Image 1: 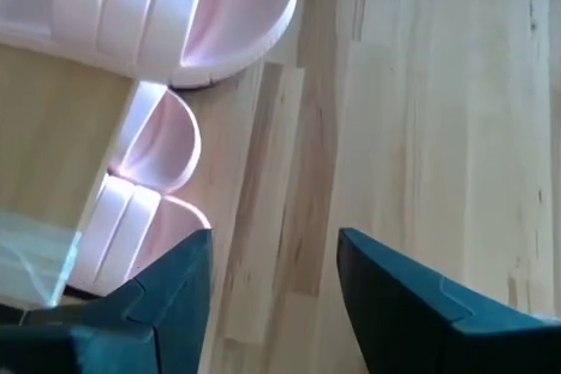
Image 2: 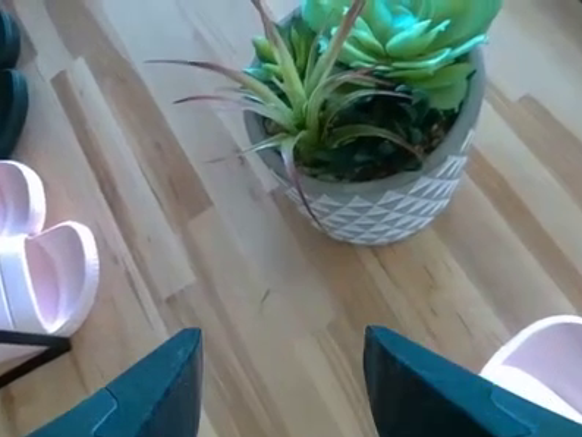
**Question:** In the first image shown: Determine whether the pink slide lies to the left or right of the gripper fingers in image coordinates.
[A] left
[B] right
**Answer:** A

